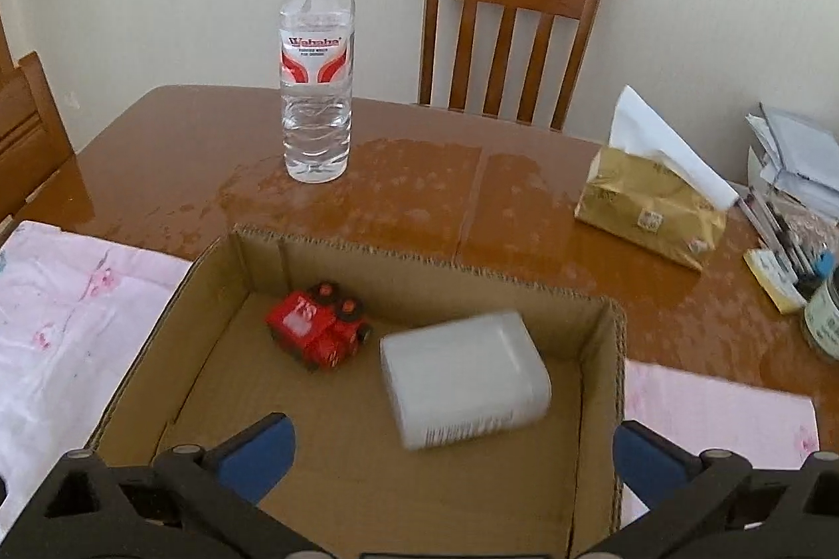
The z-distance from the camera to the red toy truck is 28 cm.
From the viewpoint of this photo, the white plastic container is 26 cm away.
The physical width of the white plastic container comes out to 8 cm.
